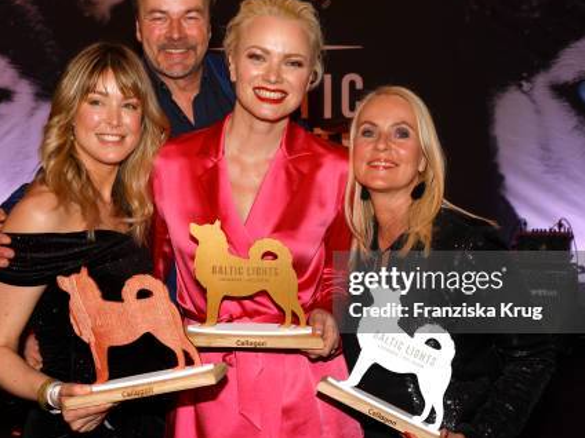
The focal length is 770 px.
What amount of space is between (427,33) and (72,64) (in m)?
5.55

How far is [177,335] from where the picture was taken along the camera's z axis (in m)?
1.84

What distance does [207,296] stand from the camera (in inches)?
78.8

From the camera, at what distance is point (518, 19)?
7.09 m

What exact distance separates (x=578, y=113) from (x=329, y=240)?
5645mm

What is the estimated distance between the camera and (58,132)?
6.69 ft

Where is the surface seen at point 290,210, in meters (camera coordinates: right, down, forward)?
(-0.01, -0.02, 2.12)

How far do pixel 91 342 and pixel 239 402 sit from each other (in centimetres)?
45

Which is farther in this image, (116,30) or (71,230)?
(116,30)

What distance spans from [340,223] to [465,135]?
5.26 metres

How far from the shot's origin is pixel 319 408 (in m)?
2.06

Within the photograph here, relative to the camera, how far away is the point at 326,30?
709cm

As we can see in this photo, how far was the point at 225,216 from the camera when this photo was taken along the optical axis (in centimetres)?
211

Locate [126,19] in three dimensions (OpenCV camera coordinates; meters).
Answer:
(-1.54, -1.85, 7.06)

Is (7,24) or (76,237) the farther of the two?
(7,24)

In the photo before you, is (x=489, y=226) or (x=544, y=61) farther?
(x=544, y=61)

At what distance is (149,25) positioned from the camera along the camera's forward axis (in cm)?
270

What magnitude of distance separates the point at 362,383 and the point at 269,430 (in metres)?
0.27

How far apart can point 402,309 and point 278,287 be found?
12.4 inches

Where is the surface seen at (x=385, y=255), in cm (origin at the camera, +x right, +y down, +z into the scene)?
(24, 9, 202)

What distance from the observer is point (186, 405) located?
6.84ft
